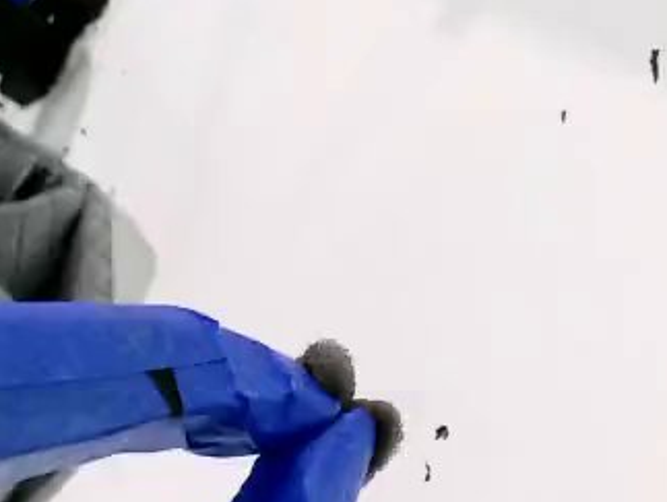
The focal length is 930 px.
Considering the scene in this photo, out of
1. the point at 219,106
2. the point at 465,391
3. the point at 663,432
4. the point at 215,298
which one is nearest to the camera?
the point at 663,432

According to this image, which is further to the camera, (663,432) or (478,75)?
(478,75)

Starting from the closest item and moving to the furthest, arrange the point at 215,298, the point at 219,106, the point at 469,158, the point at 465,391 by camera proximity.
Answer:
the point at 465,391, the point at 469,158, the point at 215,298, the point at 219,106

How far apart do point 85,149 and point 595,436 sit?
16.19 inches

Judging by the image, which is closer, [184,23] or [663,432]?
[663,432]

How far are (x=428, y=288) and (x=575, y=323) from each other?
4.9 cm

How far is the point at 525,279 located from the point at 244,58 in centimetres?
23.7

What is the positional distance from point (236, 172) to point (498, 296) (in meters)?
0.168

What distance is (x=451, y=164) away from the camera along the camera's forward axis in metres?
0.243

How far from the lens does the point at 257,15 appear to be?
0.420 metres

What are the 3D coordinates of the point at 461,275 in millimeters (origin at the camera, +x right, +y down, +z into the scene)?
(30, 6, 215)

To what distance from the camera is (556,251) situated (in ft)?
0.640

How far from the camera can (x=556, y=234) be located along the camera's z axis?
0.649 feet

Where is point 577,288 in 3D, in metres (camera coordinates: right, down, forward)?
(0.049, 0.007, 0.185)

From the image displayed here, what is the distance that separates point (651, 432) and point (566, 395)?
0.070 feet

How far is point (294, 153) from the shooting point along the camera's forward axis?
320 mm

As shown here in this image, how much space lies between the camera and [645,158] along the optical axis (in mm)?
189

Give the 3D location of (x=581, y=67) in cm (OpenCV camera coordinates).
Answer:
(5.9, -4.4, 22.1)

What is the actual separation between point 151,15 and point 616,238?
1.408 ft

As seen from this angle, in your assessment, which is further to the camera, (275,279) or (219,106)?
(219,106)

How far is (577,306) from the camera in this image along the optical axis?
0.182 metres

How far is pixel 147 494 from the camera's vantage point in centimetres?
26.9

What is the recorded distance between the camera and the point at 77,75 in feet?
2.034
